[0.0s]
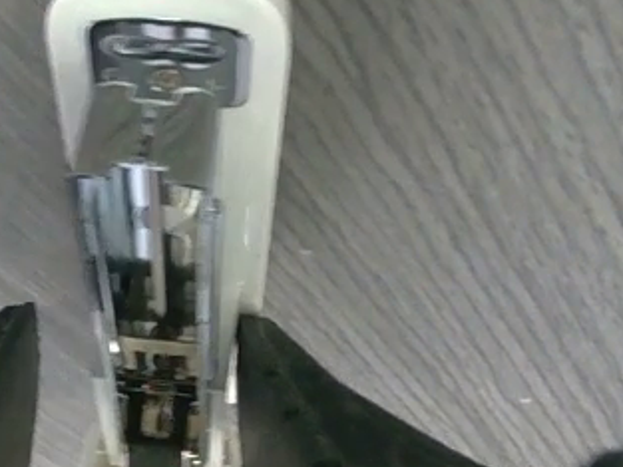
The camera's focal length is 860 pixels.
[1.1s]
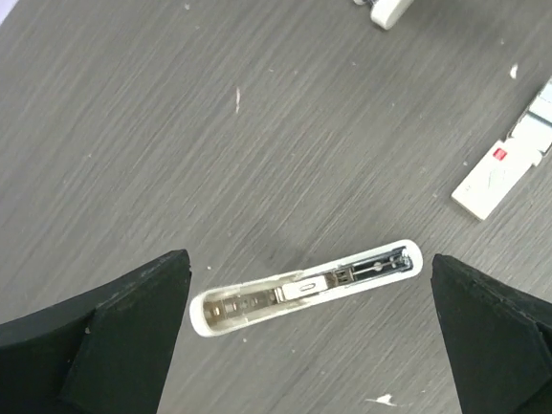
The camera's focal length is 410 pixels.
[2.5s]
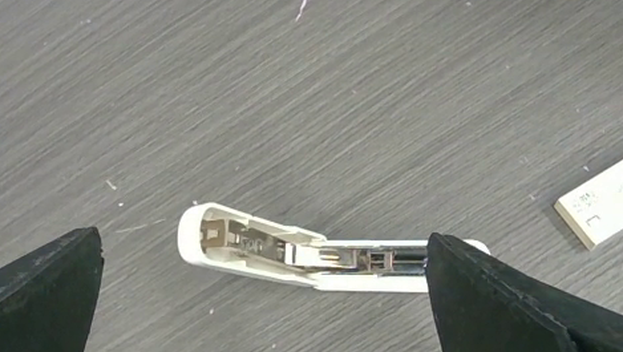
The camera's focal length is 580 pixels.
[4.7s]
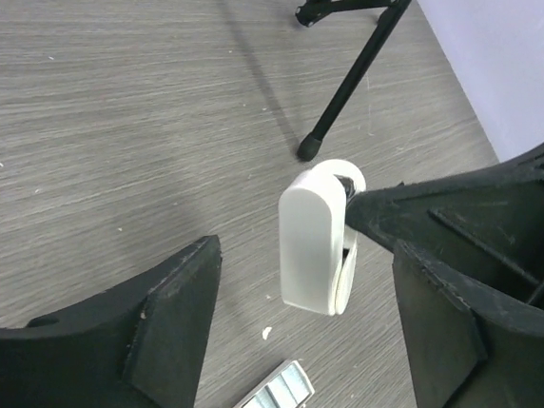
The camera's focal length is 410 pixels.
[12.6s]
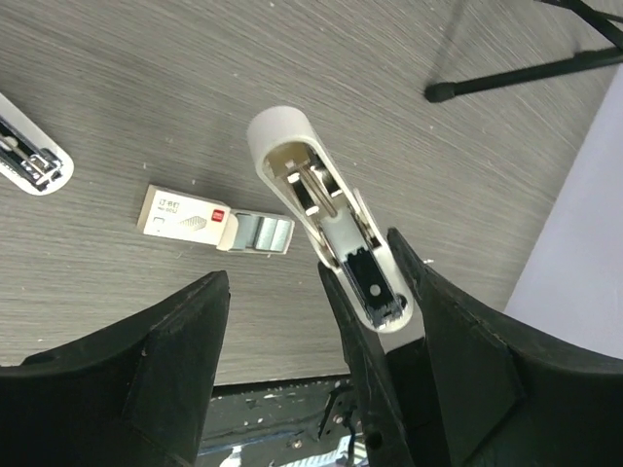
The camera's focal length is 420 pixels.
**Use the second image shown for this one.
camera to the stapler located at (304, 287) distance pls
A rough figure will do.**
About 31 cm.

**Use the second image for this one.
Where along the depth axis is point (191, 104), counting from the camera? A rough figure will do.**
Its depth is about 42 cm.

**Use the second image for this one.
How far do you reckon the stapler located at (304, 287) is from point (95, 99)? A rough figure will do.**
Roughly 32 cm.

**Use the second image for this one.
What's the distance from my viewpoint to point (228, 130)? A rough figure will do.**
It's about 40 cm away.

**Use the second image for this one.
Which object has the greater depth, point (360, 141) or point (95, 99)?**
Point (95, 99) is further.

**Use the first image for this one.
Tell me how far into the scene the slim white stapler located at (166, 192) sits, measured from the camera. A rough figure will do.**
Roughly 10 cm.

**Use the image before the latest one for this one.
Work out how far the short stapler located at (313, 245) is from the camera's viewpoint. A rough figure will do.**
About 15 cm from the camera.

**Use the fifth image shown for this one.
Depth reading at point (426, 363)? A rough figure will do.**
Somewhere near 22 cm.

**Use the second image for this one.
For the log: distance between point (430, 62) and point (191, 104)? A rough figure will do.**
Straight line: 23 cm.

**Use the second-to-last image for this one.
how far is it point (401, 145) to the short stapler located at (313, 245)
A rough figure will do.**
I get 38 cm.

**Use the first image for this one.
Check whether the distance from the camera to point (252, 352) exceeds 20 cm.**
no

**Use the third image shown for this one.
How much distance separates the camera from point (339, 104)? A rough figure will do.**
I'd say 38 cm.

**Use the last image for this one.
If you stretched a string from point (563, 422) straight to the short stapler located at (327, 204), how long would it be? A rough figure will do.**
~12 cm

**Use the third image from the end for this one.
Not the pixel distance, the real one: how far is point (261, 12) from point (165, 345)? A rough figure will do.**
I'd say 24 cm.

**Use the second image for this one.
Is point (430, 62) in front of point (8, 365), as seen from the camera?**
no

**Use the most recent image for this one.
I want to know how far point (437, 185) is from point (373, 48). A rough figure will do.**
~18 cm

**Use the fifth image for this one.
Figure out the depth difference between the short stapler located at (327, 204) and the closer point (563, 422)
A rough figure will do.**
It's 11 cm deeper.

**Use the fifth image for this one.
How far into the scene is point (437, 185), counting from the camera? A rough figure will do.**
It's roughly 46 cm from the lens.

